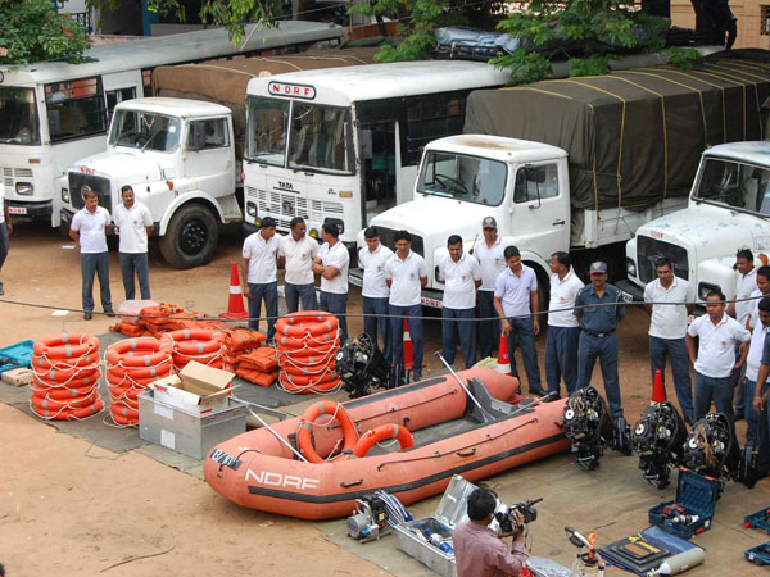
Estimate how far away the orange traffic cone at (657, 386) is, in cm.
1128.9
